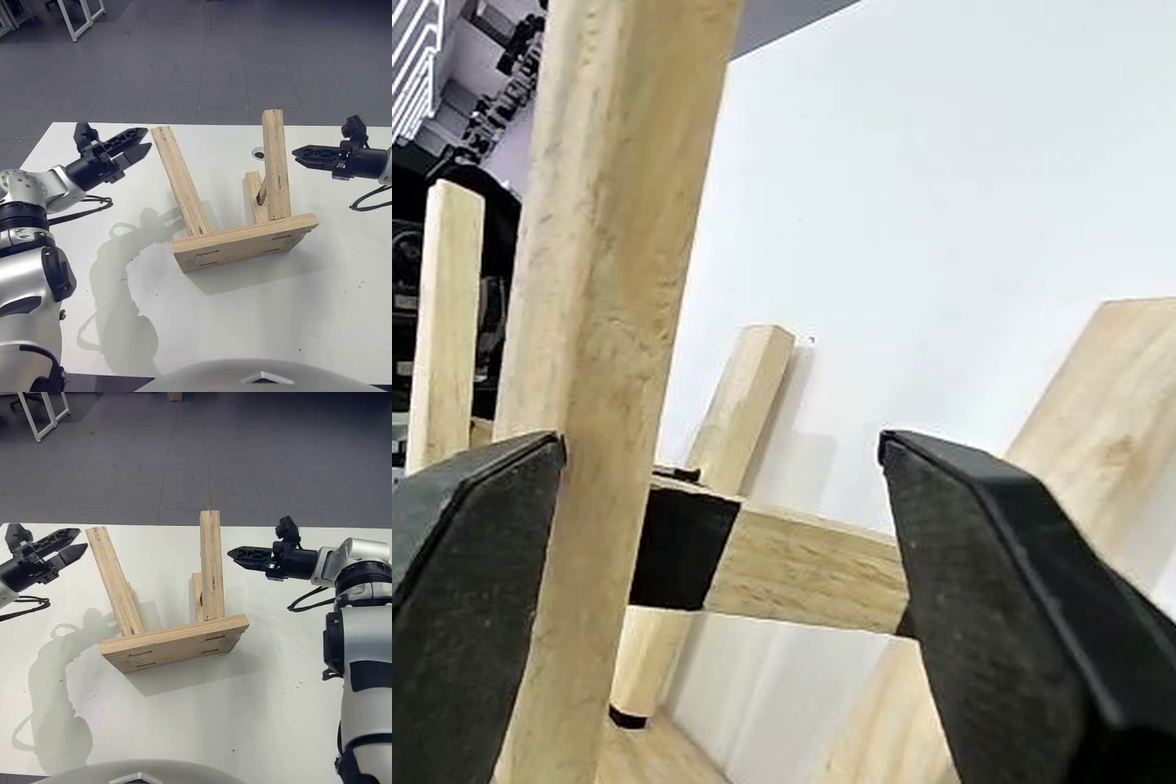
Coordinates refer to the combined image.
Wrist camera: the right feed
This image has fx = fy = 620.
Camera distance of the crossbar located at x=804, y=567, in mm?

159

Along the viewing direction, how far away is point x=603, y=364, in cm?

10.0

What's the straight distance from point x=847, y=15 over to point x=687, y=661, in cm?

53.0

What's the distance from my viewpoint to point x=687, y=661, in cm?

32.2

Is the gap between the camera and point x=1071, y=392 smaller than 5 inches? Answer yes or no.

no

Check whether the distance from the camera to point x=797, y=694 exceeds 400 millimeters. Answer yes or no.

no

